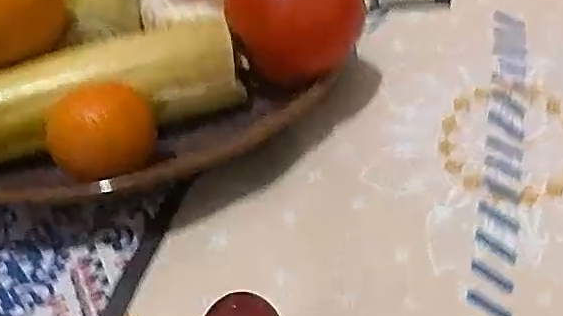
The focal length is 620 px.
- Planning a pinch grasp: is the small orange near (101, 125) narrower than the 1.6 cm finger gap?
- Nope.
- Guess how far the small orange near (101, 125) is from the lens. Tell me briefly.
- Around 17.7 cm.
